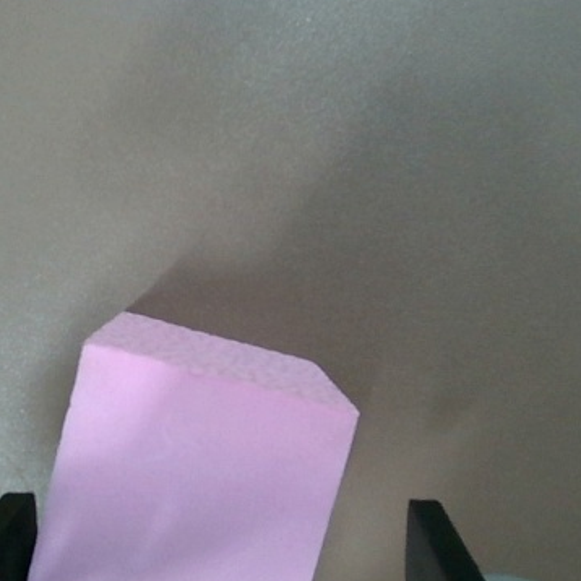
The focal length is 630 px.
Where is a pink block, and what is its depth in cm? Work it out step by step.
Location: (203, 448)
Edges: (56, 465), (325, 531)
Apparent size = √((325 - 56)² + (531 - 465)²) = 277 px
Actual size ≈ 5.8 cm
Depth = focal length · actual size / apparent size = 630 · 5.8 / 277 = 13.2 cm
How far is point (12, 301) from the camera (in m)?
0.18
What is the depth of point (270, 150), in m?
0.19
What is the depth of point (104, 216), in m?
0.18
